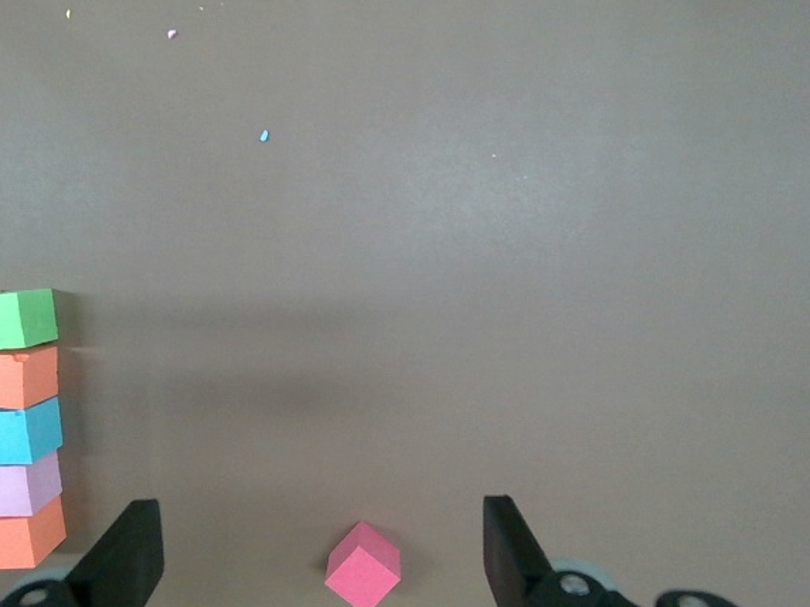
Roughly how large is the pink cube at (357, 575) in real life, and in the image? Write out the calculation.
Physical span ≈ 7.7 cm
Edges: (340, 596), (386, 541)
Span in the image = √((386 - 340)² + (596 - 541)²) = 72 px
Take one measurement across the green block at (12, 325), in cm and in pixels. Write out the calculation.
Physical span ≈ 5.8 cm
Edges: (8, 293), (15, 348)
Span in the image = √((15 - 8)² + (348 - 293)²) = 55 px
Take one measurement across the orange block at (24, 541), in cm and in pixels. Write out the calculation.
Physical span ≈ 5.9 cm
Edges: (18, 518), (32, 567)
Span in the image = √((32 - 18)² + (567 - 518)²) = 51 px
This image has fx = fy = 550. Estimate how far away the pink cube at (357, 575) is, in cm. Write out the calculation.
Depth = focal length × physical span / span in the image = 550 × 7.7 / 72 = 58.8 cm
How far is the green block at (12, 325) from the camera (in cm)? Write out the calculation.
Depth = focal length × physical span / span in the image = 550 × 5.8 / 55 = 58.0 cm
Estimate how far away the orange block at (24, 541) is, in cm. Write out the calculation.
Depth = focal length × physical span / span in the image = 550 × 5.9 / 51 = 63.6 cm
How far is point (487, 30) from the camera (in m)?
0.570
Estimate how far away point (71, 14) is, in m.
0.591
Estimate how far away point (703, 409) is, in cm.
60.8
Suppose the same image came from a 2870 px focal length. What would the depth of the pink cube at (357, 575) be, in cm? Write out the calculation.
Depth = focal length × physical span / span in the image = 2870 × 7.7 / 72 = 306.9 cm
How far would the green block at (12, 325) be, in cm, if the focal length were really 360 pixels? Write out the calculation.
Depth = focal length × physical span / span in the image = 360 × 5.8 / 55 = 38.0 cm
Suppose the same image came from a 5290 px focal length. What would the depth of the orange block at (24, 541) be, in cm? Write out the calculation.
Depth = focal length × physical span / span in the image = 5290 × 5.9 / 51 = 612.0 cm
